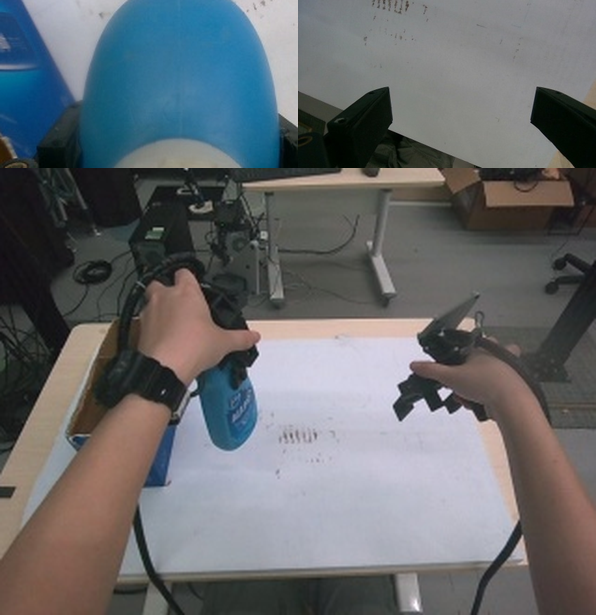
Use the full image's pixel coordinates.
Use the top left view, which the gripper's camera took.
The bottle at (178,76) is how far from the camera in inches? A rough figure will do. 3
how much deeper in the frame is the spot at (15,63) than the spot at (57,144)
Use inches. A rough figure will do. 7
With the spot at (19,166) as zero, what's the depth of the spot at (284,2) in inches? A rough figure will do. 10
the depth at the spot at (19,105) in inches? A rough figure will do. 9
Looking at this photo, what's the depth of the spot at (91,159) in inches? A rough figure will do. 3
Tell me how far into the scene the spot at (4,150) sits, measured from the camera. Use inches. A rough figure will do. 12
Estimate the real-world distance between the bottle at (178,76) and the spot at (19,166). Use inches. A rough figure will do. 2
